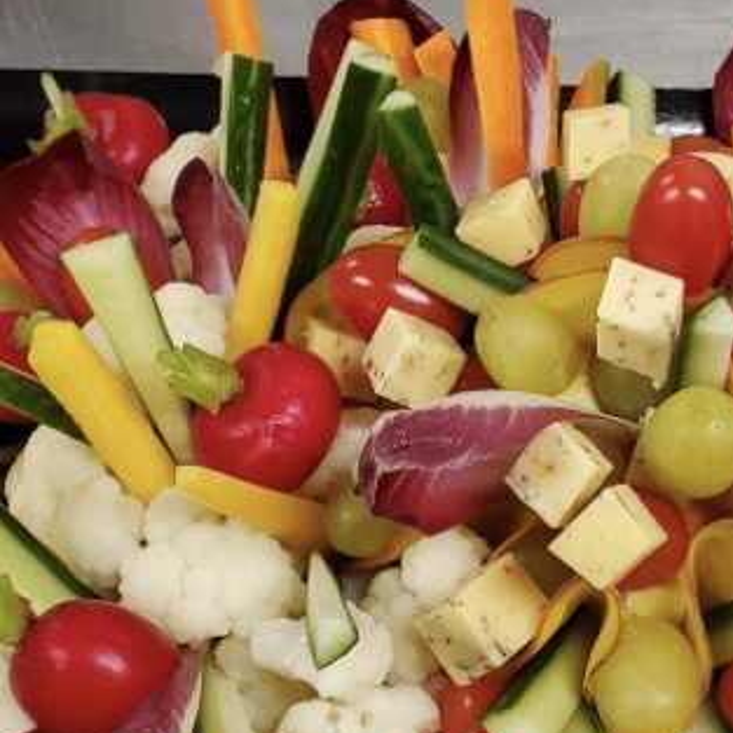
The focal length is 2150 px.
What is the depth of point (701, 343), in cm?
42.1
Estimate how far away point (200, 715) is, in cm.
42.2
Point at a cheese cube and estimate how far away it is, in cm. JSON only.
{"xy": [640, 319], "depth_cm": 41.4}
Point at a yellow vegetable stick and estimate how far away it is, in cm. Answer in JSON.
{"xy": [101, 408], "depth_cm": 42.2}
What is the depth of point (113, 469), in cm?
43.5
